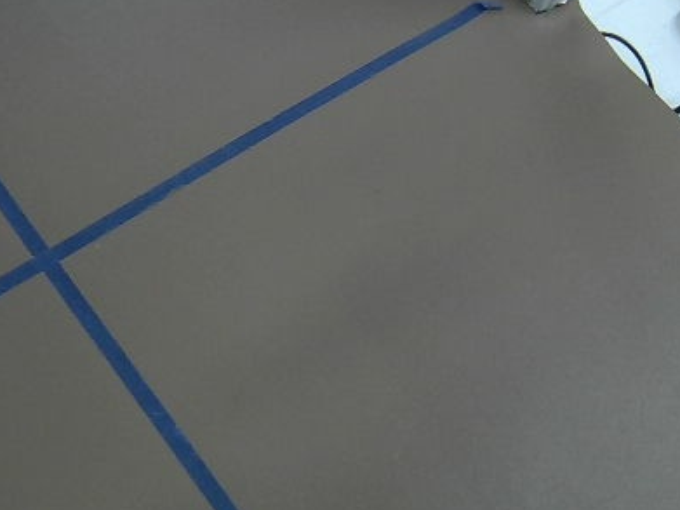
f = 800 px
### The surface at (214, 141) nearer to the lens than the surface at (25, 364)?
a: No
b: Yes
a

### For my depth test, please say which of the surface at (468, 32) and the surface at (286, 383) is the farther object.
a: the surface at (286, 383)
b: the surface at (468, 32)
b

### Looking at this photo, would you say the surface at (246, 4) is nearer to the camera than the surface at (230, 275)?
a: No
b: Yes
a

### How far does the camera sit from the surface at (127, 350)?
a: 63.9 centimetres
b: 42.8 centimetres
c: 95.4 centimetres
b

